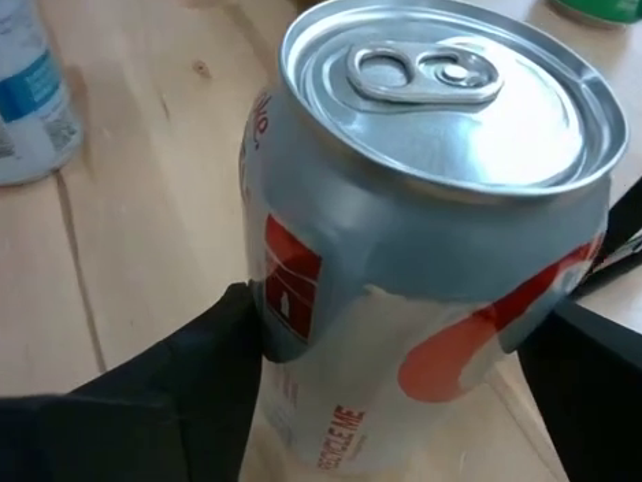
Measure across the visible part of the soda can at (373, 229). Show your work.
True size ≈ 5.5 cm
Endpoints: (241, 185), (565, 294)
Size in pixels = √((565 - 241)² + (294 - 185)²) = 342 px
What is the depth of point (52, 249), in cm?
17.3
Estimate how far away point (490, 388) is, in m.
0.17
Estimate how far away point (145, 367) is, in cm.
6.5
